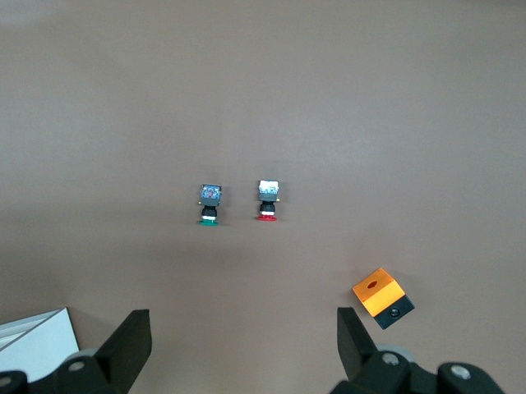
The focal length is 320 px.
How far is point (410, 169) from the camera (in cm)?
61.5
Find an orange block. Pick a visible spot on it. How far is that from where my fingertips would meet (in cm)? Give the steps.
Where the fingertips would meet: at (243, 313), depth ≈ 16.4 cm
Orange block: at (379, 290), depth ≈ 56.5 cm
Ahead = object depth − fingertip depth = 56.5 − 16.4 = 40.1 cm
Right of the fingertips ≈ 21.5 cm
Down from the fingertips ≈ 10.6 cm
Straight-line distance = √(ahead² + right² + down²) = √(40.1² + 21.5² + 10.6²) = 46.7 cm
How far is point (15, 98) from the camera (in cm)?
62.2
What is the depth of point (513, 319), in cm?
63.6
